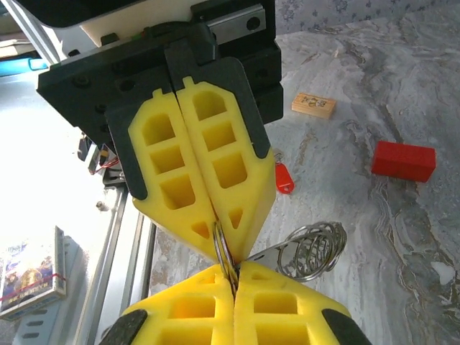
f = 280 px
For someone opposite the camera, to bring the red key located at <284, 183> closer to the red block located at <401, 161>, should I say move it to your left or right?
left
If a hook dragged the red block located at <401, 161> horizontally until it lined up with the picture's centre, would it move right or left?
left
